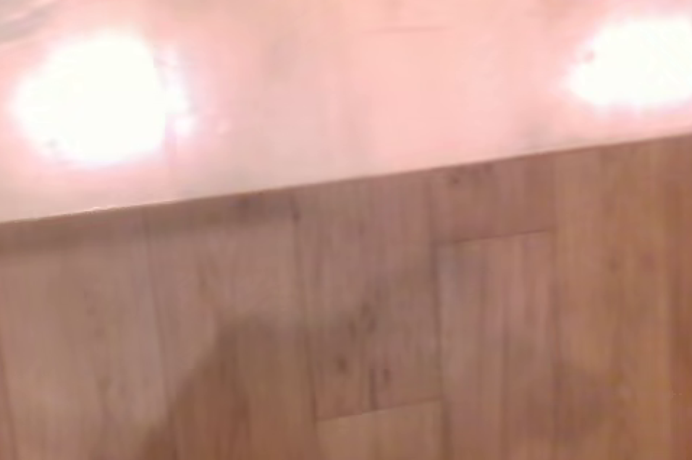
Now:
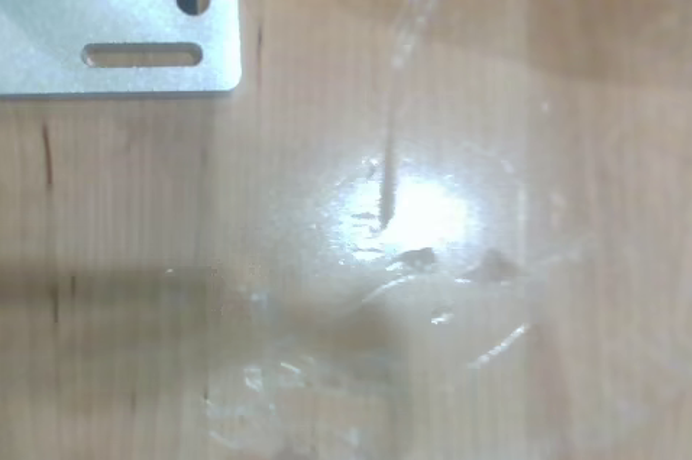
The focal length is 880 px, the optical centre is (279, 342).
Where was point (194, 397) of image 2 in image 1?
out of view
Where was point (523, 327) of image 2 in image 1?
out of view
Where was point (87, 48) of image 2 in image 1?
out of view
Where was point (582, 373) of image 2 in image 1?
out of view
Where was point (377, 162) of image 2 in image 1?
out of view
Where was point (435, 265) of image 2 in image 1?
out of view
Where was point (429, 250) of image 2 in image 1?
out of view
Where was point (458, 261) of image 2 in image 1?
out of view
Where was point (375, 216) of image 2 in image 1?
out of view
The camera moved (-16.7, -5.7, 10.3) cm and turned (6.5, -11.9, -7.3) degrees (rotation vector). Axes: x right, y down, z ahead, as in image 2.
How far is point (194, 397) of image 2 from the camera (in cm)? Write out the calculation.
In image 1: out of view, so can't triangulate
Depth by eye ≈ 25.4 cm
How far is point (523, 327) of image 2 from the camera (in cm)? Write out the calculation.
In image 1: out of view, so can't triangulate
Depth by eye ≈ 26.2 cm
